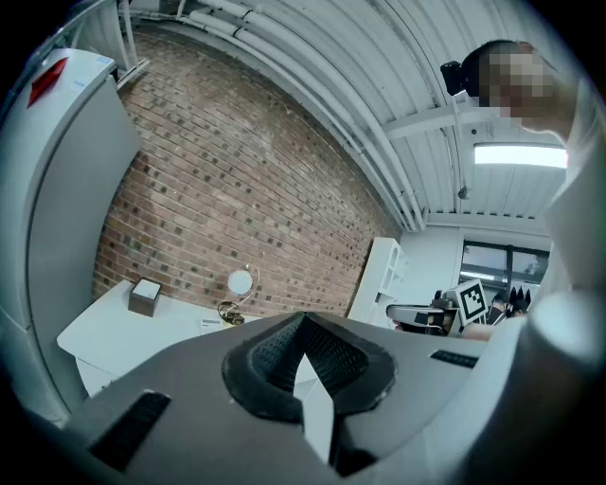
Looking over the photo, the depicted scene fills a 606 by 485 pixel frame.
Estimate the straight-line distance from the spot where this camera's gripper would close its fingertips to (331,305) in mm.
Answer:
1556

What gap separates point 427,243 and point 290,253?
2.626 meters

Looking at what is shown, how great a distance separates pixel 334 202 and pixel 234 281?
1.123 meters

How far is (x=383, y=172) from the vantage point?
1.452m

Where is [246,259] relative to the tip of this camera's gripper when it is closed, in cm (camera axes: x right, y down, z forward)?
(-39.7, 6.8, 81.5)

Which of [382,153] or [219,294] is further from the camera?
[382,153]

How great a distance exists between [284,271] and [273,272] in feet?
0.321

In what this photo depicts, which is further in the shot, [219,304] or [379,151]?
[379,151]

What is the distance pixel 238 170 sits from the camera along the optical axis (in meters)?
0.831

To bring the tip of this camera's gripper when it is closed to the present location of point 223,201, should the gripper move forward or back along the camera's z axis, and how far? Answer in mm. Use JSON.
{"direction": "forward", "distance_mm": 695}

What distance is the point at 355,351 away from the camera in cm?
5.5

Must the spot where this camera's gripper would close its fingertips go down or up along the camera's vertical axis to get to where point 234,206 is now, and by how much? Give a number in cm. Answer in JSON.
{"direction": "up", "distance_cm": 27.3}

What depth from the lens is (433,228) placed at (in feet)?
7.180

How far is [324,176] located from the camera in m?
1.261

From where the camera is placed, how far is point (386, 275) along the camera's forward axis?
1.578m

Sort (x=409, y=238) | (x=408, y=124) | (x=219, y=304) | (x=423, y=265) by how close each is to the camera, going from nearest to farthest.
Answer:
(x=219, y=304)
(x=408, y=124)
(x=423, y=265)
(x=409, y=238)

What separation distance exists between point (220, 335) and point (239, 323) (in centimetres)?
87.6

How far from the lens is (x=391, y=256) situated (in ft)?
5.075

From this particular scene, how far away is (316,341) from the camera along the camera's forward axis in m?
0.087

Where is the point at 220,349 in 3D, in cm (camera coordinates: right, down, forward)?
(-3.9, 5.1, 5.2)

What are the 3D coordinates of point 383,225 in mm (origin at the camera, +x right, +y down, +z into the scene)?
(1255, -241, 2065)

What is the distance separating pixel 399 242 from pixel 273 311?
2.667 meters

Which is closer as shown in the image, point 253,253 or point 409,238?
point 253,253

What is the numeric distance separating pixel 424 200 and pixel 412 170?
77.6 cm

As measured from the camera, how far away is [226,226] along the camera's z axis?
2.727ft

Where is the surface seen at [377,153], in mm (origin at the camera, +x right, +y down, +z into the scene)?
(763, -911, 1256)

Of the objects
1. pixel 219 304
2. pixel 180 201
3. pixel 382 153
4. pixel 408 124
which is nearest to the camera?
pixel 180 201
